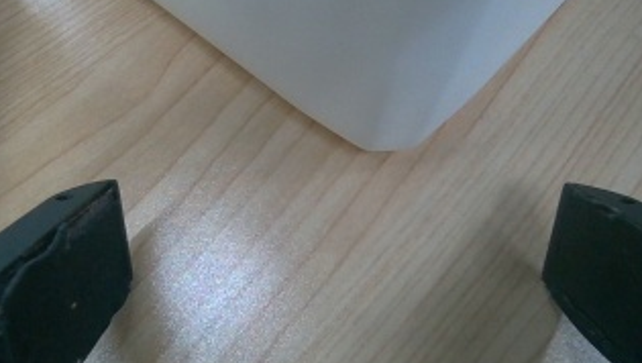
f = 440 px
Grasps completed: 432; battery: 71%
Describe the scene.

A light wood-grain surface fills most of the view, with a shiny patch of reflected light on it. A plain white or pale grey object with a blunt corner comes in from the top. Two dark gripper fingers show at the lower left and right edges.

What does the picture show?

It shows a close view of a pale object on a wood-grain surface, between two dark gripper fingers.

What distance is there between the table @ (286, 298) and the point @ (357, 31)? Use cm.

5.7

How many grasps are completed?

432 grasps have been completed.

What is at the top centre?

It is a plain white or pale grey object with a blunt corner, only partly in view.

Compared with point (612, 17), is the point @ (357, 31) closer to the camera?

yes

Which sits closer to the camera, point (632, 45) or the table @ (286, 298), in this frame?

table @ (286, 298)

